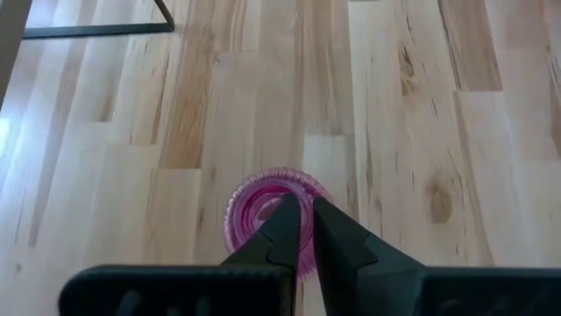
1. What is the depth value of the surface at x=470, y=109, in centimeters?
About 24.5 cm
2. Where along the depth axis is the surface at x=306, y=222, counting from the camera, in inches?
About 4.0 in
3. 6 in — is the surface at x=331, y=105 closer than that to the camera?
No
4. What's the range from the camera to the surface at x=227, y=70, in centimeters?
About 26.7 cm
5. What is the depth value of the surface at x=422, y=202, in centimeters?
About 22.7 cm
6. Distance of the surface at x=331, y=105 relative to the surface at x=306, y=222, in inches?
About 6.7 in
